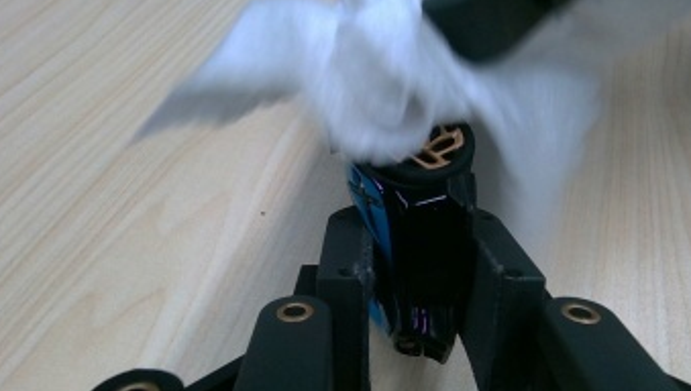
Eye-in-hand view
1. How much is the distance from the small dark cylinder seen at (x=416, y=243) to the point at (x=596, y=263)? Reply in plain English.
Straight-line distance, the small dark cylinder seen at (x=416, y=243) to the point at (x=596, y=263): 94 mm.
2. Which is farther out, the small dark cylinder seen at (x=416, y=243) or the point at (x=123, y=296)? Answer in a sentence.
From the camera's viewpoint, the farther of the small dark cylinder seen at (x=416, y=243) and the point at (x=123, y=296) is the point at (x=123, y=296).
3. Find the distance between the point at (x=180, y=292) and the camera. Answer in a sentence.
The distance between the camera and the point at (x=180, y=292) comes out to 147 mm.
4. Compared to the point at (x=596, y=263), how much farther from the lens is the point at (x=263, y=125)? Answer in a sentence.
The distance from the camera to the point at (x=263, y=125) exceeds that to the point at (x=596, y=263) by 52 mm.
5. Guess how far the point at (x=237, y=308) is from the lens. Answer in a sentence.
Measured from the camera, the point at (x=237, y=308) is 141 mm away.
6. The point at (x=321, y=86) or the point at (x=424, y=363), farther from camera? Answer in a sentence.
Checking the point at (x=321, y=86) against the point at (x=424, y=363), the farther from the camera turns out to be the point at (x=424, y=363).
